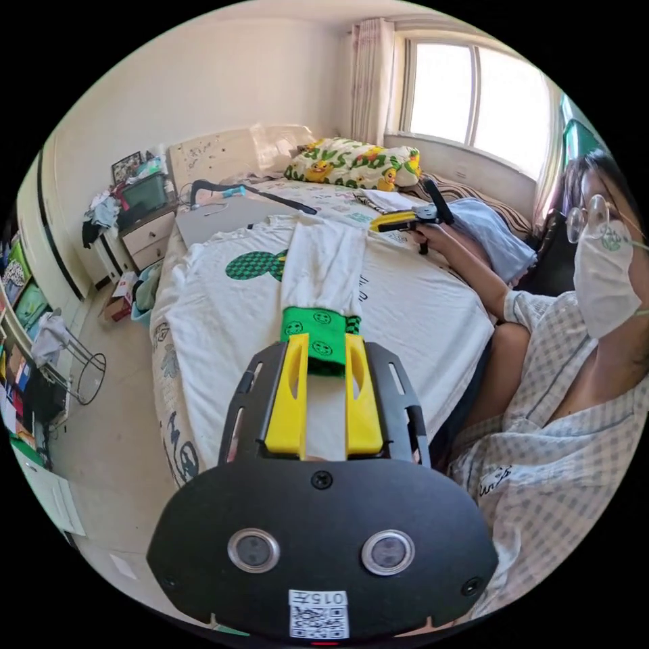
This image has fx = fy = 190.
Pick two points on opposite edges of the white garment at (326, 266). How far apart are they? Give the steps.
True size ≈ 18.5 cm
Edges: (285, 262), (361, 270)
Apparent size = √((361 - 285)² + (270 - 262)²) = 76 px
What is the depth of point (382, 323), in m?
0.332
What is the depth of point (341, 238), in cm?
53.5
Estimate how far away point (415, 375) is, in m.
0.268
